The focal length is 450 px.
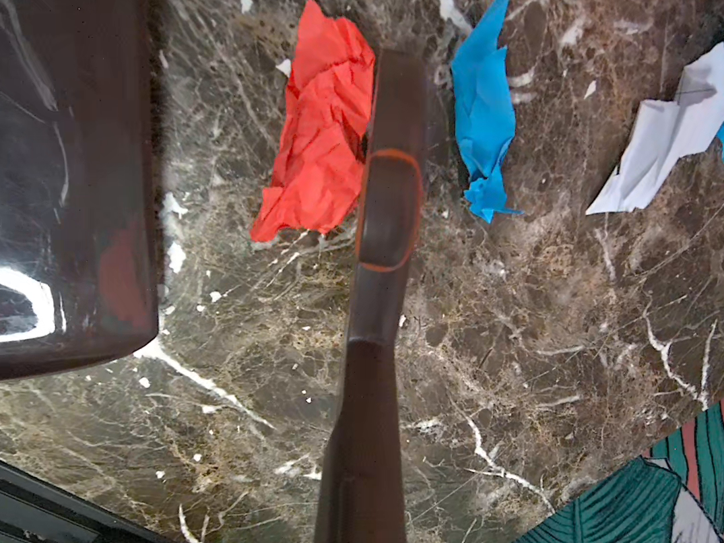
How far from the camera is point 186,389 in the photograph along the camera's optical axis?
264mm

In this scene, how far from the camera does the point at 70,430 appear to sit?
25.3 cm

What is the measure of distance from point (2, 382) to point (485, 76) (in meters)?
0.29

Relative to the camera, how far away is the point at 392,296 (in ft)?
0.44

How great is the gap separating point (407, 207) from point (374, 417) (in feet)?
0.17

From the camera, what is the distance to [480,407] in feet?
1.14

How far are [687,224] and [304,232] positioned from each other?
0.27 m

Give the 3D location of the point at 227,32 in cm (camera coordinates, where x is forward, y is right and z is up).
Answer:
(19.9, -5.7, 9.2)

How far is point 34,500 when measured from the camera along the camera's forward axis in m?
0.27

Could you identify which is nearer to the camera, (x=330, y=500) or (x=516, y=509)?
(x=330, y=500)

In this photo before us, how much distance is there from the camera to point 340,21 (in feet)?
0.68

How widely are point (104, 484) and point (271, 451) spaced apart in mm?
108

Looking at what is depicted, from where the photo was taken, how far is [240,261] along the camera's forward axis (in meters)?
0.24

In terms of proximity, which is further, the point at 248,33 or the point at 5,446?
the point at 5,446

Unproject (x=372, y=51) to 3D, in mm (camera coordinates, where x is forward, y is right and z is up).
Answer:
(217, 4, 91)

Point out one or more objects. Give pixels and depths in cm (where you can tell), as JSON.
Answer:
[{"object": "table", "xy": [477, 361], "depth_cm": 32.5}, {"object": "brush", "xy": [379, 298]}]

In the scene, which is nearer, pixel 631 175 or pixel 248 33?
pixel 248 33

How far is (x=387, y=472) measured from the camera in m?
0.10
